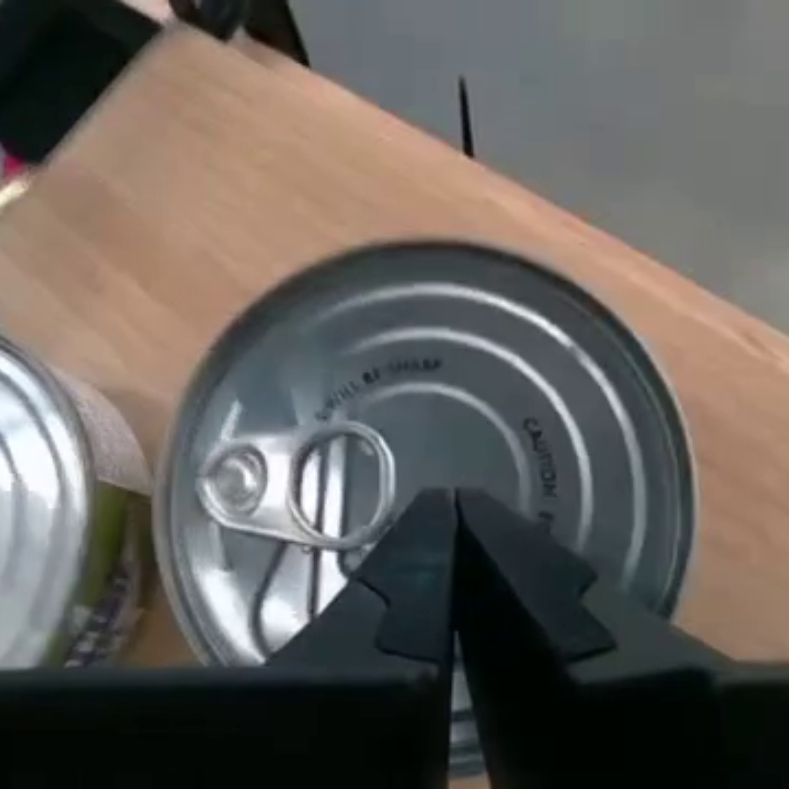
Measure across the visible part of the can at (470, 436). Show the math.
True span: about 8.6 cm
Endpoints: (160, 473), (678, 412)
Span in pixels = sqrt((678 - 160)^2 + (473 - 412)^2) = 522 px
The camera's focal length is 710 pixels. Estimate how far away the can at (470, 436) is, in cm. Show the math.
Depth = focal length * true span / span in pixels = 710 * 8.6 / 522 = 11.7 cm
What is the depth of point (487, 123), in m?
1.295
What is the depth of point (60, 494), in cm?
12.4
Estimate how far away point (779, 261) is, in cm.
113.4
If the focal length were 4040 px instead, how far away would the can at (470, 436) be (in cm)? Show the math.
Depth = focal length * true span / span in pixels = 4040 * 8.6 / 522 = 66.6 cm
